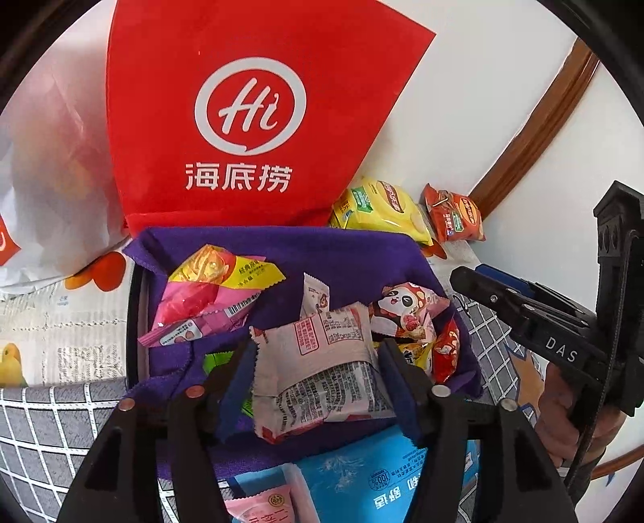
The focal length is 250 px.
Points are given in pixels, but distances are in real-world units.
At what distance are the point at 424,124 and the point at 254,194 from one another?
0.993 ft

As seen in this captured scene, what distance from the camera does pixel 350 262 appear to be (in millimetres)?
294

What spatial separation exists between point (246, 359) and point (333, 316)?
0.160 feet

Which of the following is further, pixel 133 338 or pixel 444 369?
pixel 444 369

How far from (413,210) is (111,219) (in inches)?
16.60

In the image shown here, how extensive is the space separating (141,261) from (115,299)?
0.055 meters

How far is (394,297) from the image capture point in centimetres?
23.0

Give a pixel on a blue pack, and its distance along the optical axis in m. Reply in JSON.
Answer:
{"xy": [370, 479], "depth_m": 0.118}

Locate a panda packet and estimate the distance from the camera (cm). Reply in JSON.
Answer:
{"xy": [407, 314], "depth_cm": 21.4}

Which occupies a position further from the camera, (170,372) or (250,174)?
(250,174)

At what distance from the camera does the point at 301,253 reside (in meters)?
0.271

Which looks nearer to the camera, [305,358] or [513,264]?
[305,358]

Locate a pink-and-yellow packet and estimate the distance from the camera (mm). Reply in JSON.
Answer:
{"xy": [209, 298], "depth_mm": 152}

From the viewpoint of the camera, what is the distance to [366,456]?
129mm

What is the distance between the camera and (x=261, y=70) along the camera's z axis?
0.120 m

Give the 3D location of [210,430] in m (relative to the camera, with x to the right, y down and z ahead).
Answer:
(-0.032, 0.046, 0.060)

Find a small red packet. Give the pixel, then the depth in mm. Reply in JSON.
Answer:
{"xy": [445, 350], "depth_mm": 206}

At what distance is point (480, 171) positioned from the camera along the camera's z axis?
456mm

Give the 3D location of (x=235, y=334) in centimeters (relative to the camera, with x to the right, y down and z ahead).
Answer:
(-7.1, 4.7, 20.4)

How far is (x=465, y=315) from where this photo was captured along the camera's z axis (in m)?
0.322

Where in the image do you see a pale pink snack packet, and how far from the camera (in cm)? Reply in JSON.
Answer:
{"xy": [322, 362], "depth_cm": 11.3}

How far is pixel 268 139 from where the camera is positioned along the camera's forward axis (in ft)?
0.568
